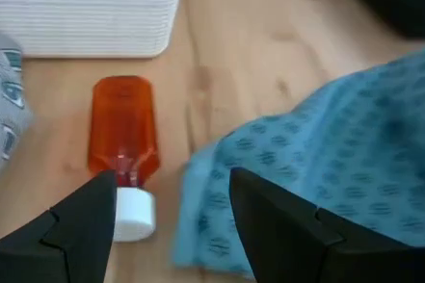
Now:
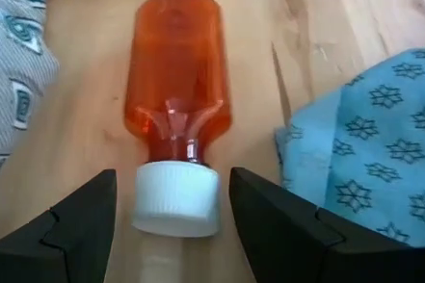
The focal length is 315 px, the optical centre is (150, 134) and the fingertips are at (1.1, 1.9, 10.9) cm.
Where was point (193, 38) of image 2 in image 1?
[134, 107]
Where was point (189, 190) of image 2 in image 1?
[135, 205]
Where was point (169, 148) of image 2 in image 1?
[119, 180]
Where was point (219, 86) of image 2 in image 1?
[150, 139]
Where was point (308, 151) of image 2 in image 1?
[196, 176]
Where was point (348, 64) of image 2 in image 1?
[234, 122]
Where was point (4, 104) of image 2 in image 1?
out of view
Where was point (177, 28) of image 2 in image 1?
[123, 100]
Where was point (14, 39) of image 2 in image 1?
[7, 98]
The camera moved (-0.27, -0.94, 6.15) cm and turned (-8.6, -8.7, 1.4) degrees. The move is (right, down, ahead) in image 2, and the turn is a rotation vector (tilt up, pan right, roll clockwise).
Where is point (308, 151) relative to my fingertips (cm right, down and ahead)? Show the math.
Match in image 1: (196, 176)
Lens distortion: small
Without the rotation = (196, 176) rotated by (8.6, 8.7, -1.4) degrees = (246, 127)
Parallax in x = 246 - 308 = -62 px
Pixels from centre = 246 - 150 = 96 px
Depth = (focal length · move right - pixels from centre · move ahead) / parallax = (315 · (-0.27) - 96 · 6.15) / (-62) = (-85.05 - 590.4) / (-62) = -675.45 / (-62) = 10.9 cm
Right of the camera = (x - centre x) · depth / focal length = (308 - 150) · 10.9 / 315 = 5.5 cm
Down from the camera = (y - centre y) · depth / focal length = (151 - 134) · 10.9 / 315 = 0.6 cm
From the fingertips = (right, down, depth) - fingertips = (5.5, 0.6, 10.9) - (1.1, 1.9, 10.9) = (4.4, -1.3, 0.0) cm
Would the fingertips close on that exact spot? maybe
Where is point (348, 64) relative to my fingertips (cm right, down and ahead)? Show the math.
Match in image 1: (234, 122)
Lens distortion: small
Without the rotation = (234, 122) rotated by (8.6, 8.7, -1.4) degrees = (289, 69)
Parallax in x = 289 - 348 = -59 px
Pixels from centre = 289 - 150 = 139 px
Depth = (focal length · move right - pixels from centre · move ahead) / parallax = (315 · (-0.27) - 139 · 6.15) / (-59) = (-85.05 - 854.85) / (-59) = -939.9 / (-59) = 15.9 cm
Right of the camera = (x - centre x) · depth / focal length = (348 - 150) · 15.9 / 315 = 10.0 cm
Down from the camera = (y - centre y) · depth / focal length = (64 - 134) · 15.9 / 315 = -3.5 cm
From the fingertips = (right, down, depth) - fingertips = (10.0, -3.5, 15.9) - (1.1, 1.9, 10.9) = (8.9, -5.4, 5.0) cm
Would the fingertips close on that exact spot? no
